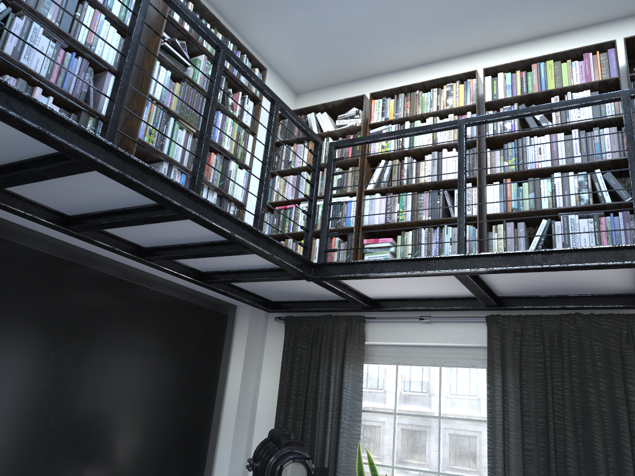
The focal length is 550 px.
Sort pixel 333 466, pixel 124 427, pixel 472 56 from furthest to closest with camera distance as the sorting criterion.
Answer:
pixel 472 56 → pixel 333 466 → pixel 124 427

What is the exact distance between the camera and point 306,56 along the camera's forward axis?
469 centimetres

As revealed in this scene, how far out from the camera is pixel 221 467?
154 inches

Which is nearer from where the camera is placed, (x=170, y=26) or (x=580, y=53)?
(x=170, y=26)

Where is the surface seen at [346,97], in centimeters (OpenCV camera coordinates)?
(26, -106, 493)

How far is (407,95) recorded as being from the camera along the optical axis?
4273 mm

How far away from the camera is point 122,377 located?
330cm

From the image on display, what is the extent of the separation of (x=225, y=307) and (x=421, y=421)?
5.39 ft

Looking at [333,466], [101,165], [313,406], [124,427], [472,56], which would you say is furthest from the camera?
[472,56]

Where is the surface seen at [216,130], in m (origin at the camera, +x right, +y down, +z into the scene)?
(-0.67, -0.57, 3.67)

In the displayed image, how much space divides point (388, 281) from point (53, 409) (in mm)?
2027

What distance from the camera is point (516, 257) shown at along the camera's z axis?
2769 millimetres

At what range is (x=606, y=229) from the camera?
10.6 ft

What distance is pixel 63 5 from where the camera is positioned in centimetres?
273

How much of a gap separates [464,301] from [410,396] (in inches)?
30.8

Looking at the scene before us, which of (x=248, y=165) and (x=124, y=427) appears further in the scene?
(x=248, y=165)

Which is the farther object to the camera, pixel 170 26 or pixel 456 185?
pixel 456 185

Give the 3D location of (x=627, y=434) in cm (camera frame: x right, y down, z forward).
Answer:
(166, 117, 294)

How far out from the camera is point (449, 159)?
390 cm

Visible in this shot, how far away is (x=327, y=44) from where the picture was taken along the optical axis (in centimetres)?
452

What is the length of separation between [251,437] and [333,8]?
129 inches

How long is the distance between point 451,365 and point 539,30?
256cm

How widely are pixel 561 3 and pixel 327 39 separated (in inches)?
68.6
